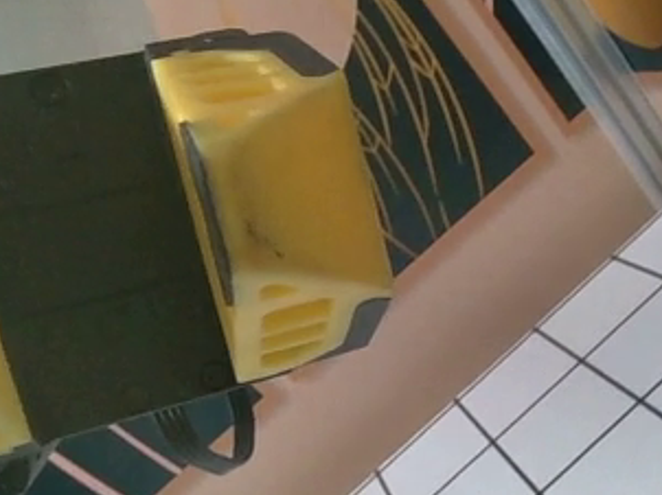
Question: Quick one: depth of pixel (630, 196)?
Answer: Looks like 85.7 cm.

Question: How far is pixel (498, 314) located from pixel (625, 68)?
Answer: Somewhere around 26.0 cm.

Question: Depth to pixel (209, 128), please.
Answer: Roughly 11.1 cm.

Question: what is distance of pixel (625, 239) to the camera
Answer: Somewhere near 86.1 cm.

